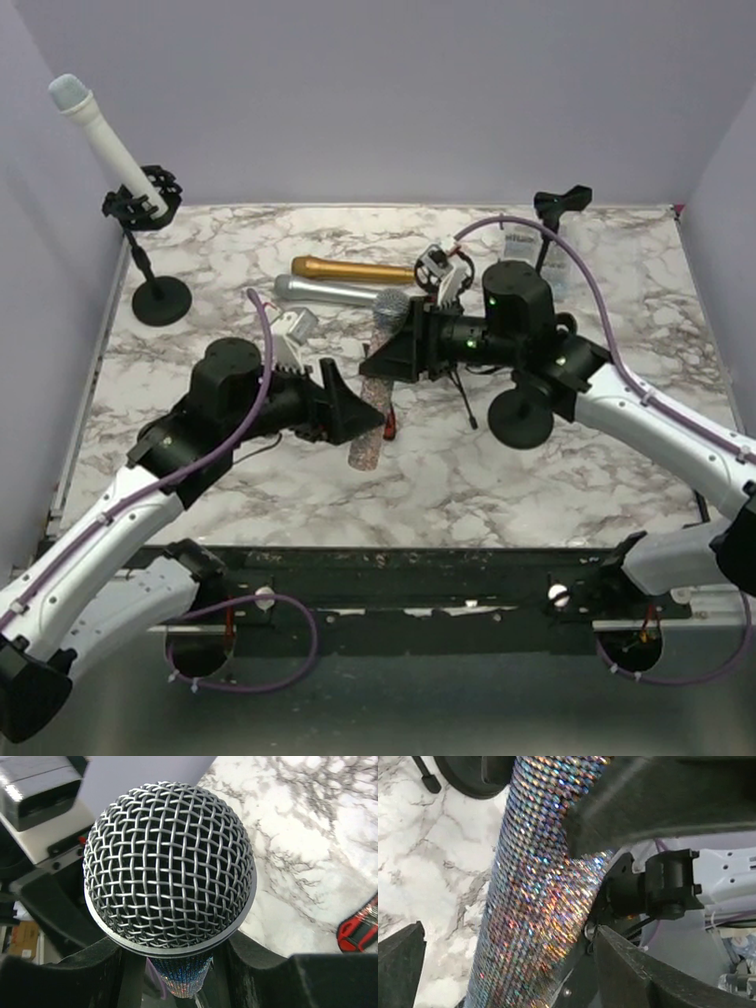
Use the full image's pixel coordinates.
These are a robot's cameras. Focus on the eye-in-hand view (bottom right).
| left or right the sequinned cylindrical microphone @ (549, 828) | Right |
